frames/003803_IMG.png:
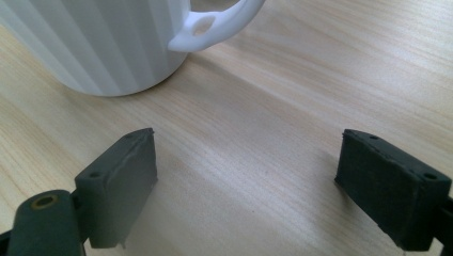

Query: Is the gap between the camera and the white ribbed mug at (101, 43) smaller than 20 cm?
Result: Yes
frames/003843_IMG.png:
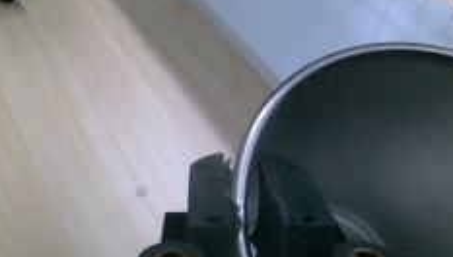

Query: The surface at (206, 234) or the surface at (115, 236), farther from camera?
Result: surface at (115, 236)
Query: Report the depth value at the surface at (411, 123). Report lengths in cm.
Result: 15.9
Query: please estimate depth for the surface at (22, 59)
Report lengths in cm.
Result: 27.5
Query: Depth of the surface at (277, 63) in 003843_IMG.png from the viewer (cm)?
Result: 26.9
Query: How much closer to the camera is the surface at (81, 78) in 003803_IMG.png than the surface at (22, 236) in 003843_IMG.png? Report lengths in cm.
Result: 9.9
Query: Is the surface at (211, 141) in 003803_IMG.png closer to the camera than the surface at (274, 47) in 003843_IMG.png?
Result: Yes
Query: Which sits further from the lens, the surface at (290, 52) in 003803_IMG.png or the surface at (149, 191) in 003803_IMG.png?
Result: surface at (290, 52) in 003803_IMG.png
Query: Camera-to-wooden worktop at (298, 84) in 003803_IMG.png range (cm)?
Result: 12.7
